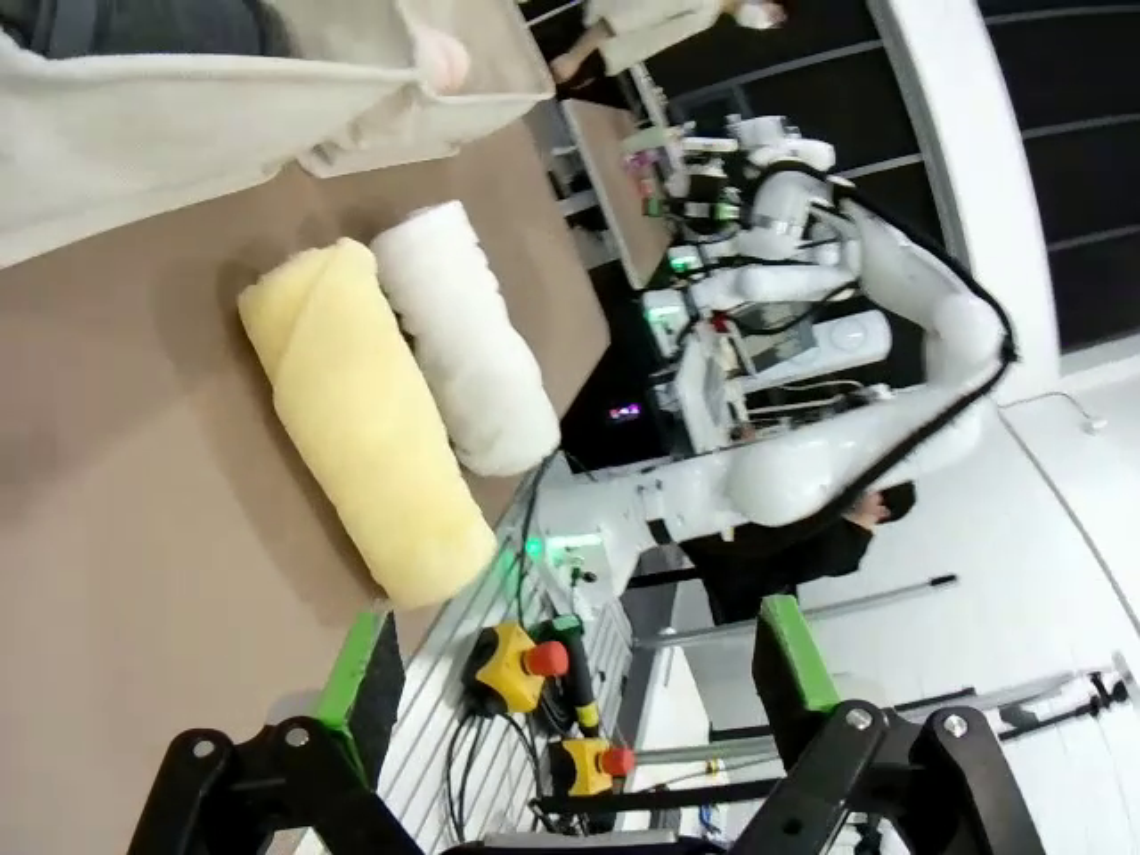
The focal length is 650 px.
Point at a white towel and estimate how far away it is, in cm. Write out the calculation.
Location: (465, 341)
Edges: (412, 215), (524, 471)
Apparent span = √((524 − 412)² + (471 − 215)²) = 279 px
Physical span ≈ 21.2 cm
Distance = focal length × physical span ÷ apparent span = 650 × 21.2 ÷ 279 = 49.4 cm
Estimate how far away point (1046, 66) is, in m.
3.038
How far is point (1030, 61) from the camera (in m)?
3.070
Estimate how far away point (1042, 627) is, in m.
2.290
